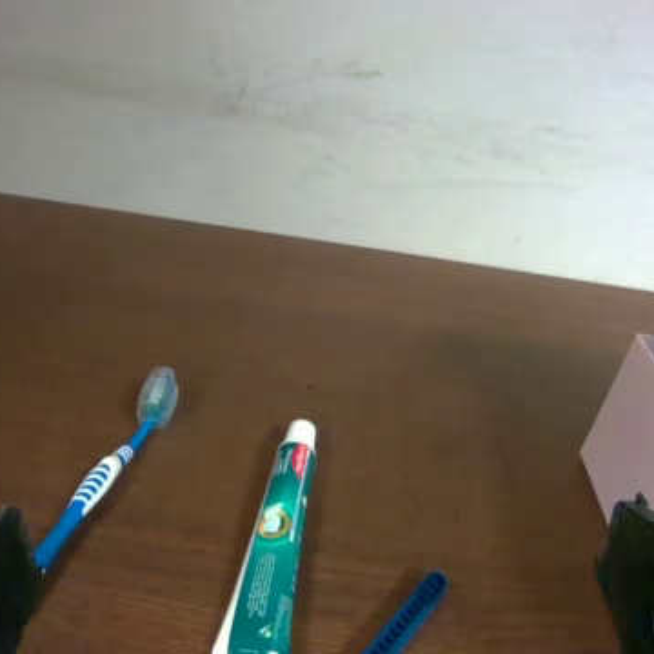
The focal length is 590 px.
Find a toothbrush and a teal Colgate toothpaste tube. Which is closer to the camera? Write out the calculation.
Toothbrush: pixel (158, 393), depth ≈ 35.0 cm
Teal Colgate toothpaste tube: pixel (258, 616), depth ≈ 24.5 cm
Compare the depths: 24.5 < 35.0
Closer to the camera: teal Colgate toothpaste tube
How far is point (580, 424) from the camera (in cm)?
40.8
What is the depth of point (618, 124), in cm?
53.9
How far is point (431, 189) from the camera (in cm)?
58.9
